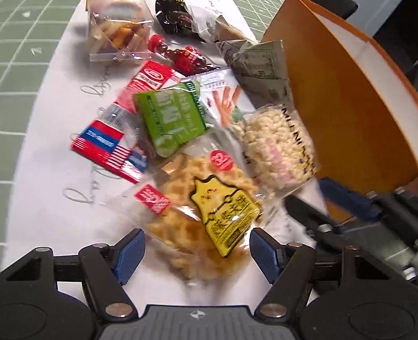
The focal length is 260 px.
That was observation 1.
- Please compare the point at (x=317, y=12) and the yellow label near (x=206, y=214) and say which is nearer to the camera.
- the yellow label near (x=206, y=214)
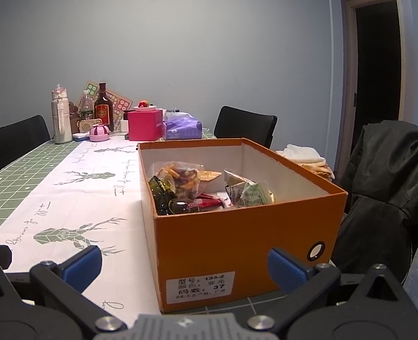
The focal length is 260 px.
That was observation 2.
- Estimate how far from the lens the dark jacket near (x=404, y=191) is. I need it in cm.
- 54.1 cm
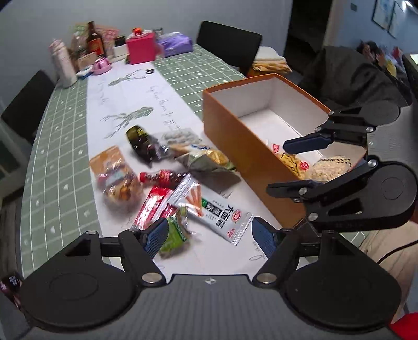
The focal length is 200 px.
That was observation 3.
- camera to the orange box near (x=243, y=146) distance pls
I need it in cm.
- 32.0 cm
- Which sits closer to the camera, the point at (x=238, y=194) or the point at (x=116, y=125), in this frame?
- the point at (x=238, y=194)
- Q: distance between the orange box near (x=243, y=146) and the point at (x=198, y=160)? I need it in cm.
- 7.9 cm
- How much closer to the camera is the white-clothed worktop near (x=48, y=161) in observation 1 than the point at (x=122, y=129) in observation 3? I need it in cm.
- 28.2 cm
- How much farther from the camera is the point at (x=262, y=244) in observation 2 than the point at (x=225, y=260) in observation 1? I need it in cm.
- 7.5 cm
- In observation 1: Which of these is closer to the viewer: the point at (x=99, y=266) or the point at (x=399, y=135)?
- the point at (x=99, y=266)
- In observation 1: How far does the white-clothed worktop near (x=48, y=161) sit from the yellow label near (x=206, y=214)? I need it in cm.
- 12.7 cm
